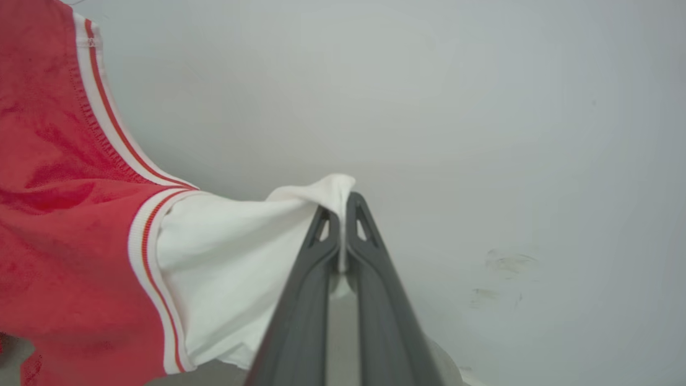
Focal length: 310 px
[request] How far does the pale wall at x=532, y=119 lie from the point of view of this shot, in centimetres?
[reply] 41.3 cm
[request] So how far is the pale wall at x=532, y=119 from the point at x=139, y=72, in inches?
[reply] 26.1 in
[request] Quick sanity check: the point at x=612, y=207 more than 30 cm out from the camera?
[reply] yep
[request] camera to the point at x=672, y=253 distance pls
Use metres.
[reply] 0.435 m
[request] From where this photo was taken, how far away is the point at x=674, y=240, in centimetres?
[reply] 43.7 cm
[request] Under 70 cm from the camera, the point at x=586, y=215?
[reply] yep
